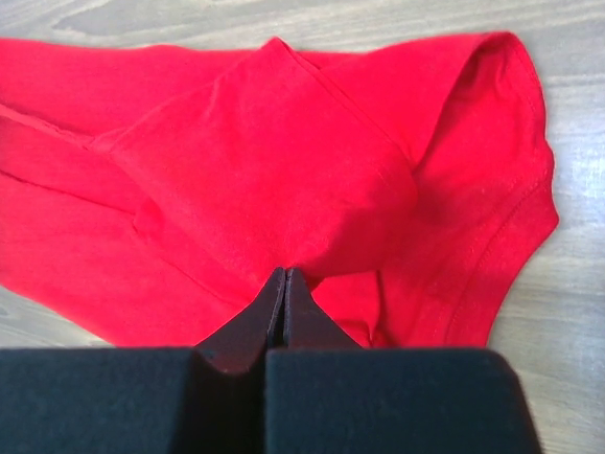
Prompt: Point (379, 99) from the sleeve at pixel (489, 222), distance? Use metres. Digits only.
Response: 0.084

Prompt: Point (403, 292) from point (109, 320), distance? Use metres. Digits only.
Response: 0.258

Prompt: Point (387, 78) from point (346, 119), distance? Use metres. Digits only.
Response: 0.032

